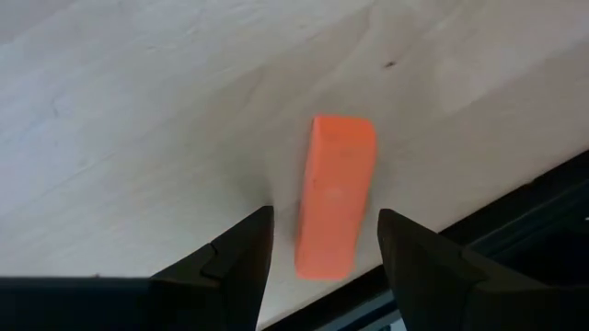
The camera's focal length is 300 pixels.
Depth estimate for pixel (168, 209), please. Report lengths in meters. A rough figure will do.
0.10 m
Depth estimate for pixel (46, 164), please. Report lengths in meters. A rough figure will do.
0.09 m
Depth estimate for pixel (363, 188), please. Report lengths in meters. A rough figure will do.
0.10 m
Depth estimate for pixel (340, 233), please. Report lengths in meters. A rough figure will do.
0.11 m
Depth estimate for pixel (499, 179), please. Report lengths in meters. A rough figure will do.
0.12 m
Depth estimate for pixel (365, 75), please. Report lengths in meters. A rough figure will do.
0.10 m
